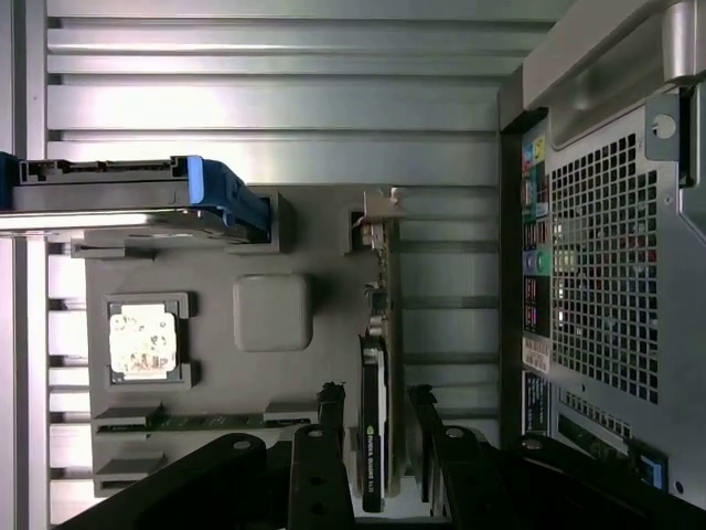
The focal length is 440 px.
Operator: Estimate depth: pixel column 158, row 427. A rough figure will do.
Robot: 28 cm
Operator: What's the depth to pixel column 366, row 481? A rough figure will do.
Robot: 23 cm
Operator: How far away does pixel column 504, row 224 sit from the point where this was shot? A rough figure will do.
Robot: 30 cm
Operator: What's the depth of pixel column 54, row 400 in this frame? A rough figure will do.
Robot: 31 cm
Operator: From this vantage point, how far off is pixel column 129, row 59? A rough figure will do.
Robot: 31 cm
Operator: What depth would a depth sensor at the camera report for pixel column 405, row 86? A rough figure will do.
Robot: 31 cm
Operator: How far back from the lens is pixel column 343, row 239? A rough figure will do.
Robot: 27 cm
